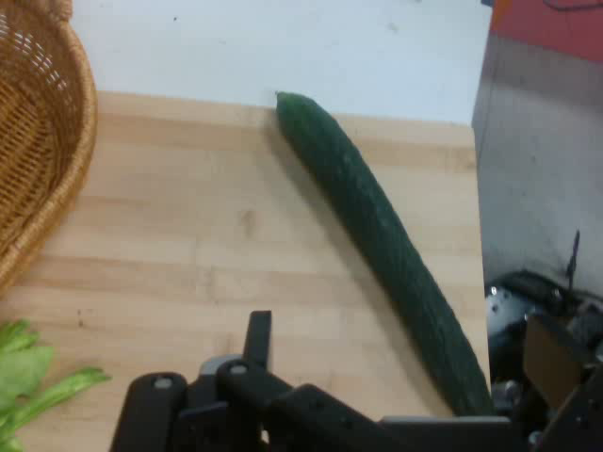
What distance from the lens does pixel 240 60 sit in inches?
19.25

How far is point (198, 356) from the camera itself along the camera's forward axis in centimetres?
40.8

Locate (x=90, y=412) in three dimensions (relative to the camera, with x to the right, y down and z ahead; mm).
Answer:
(-143, 127, 389)

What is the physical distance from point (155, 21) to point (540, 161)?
84.2 centimetres

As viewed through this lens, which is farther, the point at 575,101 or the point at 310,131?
the point at 575,101

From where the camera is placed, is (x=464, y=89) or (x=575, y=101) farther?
(x=575, y=101)

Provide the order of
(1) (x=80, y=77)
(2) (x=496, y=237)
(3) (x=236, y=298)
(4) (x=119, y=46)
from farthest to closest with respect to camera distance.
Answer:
(2) (x=496, y=237)
(4) (x=119, y=46)
(3) (x=236, y=298)
(1) (x=80, y=77)

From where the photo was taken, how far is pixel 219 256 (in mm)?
431

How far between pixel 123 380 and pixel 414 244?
0.24 m

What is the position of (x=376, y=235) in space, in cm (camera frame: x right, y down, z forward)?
(5.5, 0.8, 42.0)

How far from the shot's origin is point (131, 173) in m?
0.44

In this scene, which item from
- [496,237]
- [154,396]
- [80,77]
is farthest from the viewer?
[496,237]

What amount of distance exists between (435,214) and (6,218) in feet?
1.07

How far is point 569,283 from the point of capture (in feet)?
3.37

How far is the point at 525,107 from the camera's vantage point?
113.0cm

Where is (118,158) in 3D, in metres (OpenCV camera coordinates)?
(-0.143, -0.052, 0.446)

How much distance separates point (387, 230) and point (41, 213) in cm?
23.1

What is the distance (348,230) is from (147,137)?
175 millimetres

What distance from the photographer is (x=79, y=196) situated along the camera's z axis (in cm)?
43.3

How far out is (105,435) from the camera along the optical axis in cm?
38.6

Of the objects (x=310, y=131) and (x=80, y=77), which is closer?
(x=80, y=77)

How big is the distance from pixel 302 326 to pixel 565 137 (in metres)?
0.90

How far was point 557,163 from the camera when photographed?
1102 millimetres
